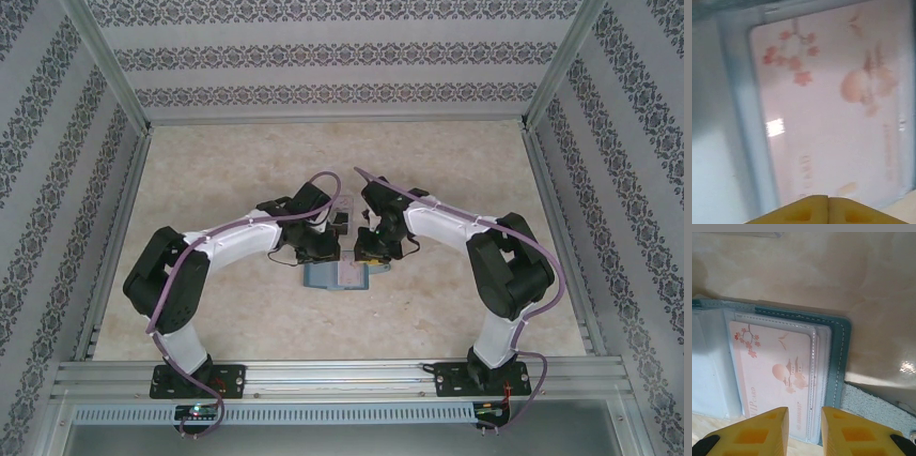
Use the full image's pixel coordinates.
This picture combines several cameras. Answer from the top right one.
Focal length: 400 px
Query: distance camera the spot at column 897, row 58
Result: The photo places the spot at column 897, row 58 at a depth of 14.6 centimetres.
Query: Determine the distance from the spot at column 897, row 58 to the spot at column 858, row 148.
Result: The straight-line distance between the spot at column 897, row 58 and the spot at column 858, row 148 is 3.8 centimetres.
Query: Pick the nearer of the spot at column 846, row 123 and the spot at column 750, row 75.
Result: Of the spot at column 846, row 123 and the spot at column 750, row 75, the camera is closer to the spot at column 750, row 75.
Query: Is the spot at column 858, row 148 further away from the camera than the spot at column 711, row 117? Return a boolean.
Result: true
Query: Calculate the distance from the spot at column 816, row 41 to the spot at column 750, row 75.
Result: The vector from the spot at column 816, row 41 to the spot at column 750, row 75 has a length of 2.4 centimetres.
